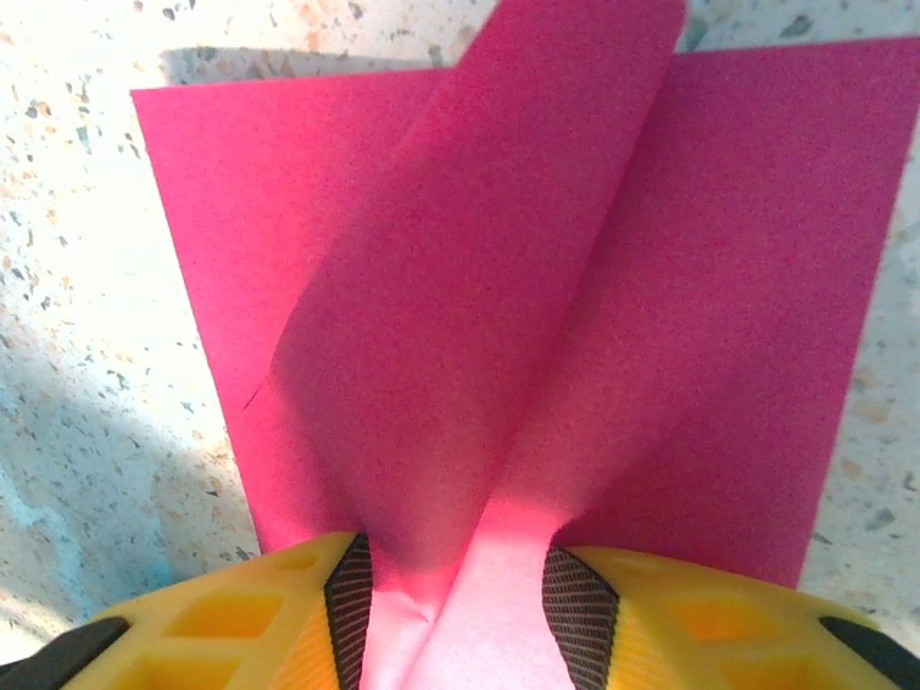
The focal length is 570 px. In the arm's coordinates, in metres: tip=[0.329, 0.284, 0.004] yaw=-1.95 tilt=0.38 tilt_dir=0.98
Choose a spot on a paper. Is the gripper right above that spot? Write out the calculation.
Paper: at (544, 283)
Spot straight below the gripper: (472, 556)
Offset right in the image ≈ 0.011 m
Offset up in the image ≈ 0.048 m
Image right, in the arm's axes = (cos(yaw), sin(yaw)) = (cos(-1.95), sin(-1.95)) = (-0.370, -0.929)
Image up, in the arm's axes = (-sin(yaw), cos(yaw)) = (0.929, -0.370)
Move = offset right × image right + offset up × image up = 0.011 × (-0.370, -0.929) + 0.048 × (0.929, -0.370) = (0.041, -0.028) m
Target = tip + move = (0.329, 0.284) + (0.041, -0.028) = (0.370, 0.256) m
Length of the move = √(0.041² + (-0.028)²) = 0.050 m
Lined up (within 0.02 m)? 0.050 ≥ 0.02, so no
